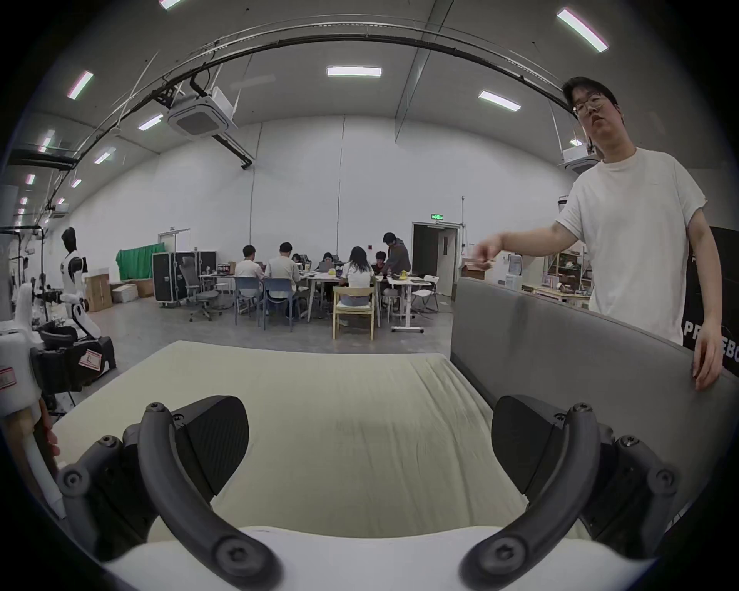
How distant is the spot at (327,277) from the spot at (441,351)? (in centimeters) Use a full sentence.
In the real scene, the spot at (441,351) and the spot at (327,277) are separated by 217.1 centimeters, point to point.
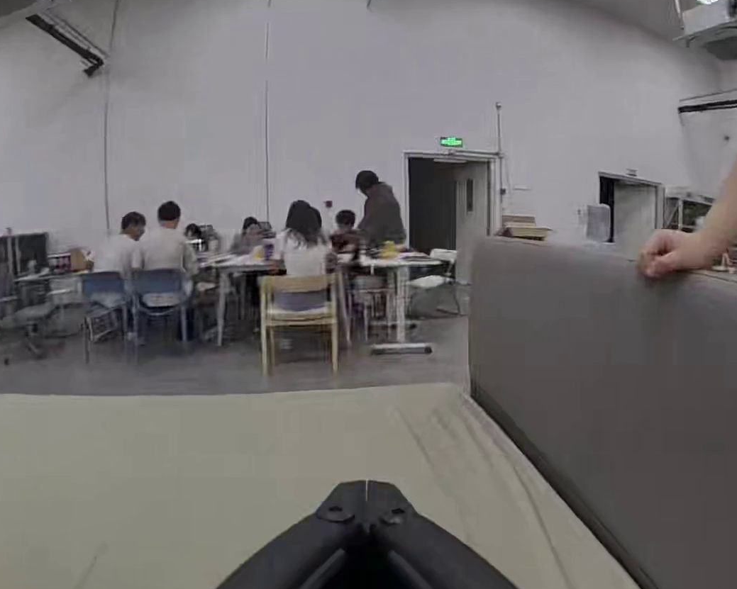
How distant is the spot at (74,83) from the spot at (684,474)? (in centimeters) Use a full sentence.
In the real scene, the spot at (684,474) and the spot at (74,83) are separated by 786.3 centimeters, point to point.
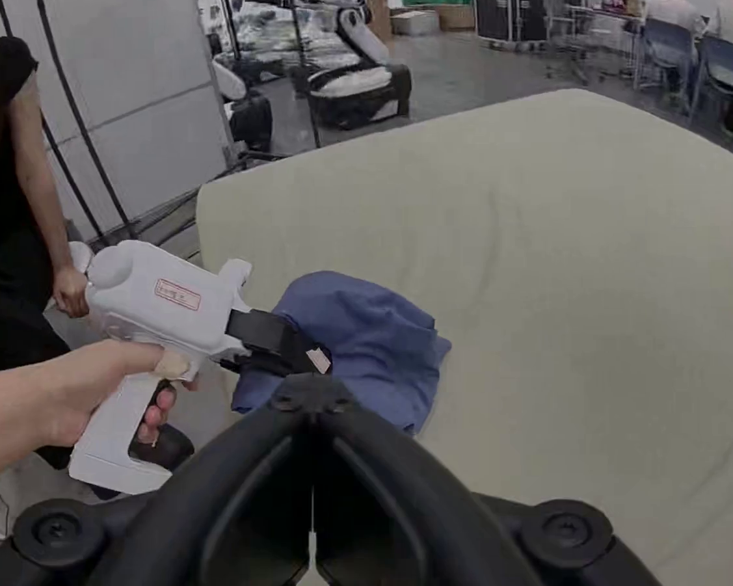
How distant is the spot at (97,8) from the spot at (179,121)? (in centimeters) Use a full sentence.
In the real scene, the spot at (179,121) and the spot at (97,8) are separated by 67.3 centimeters, point to point.
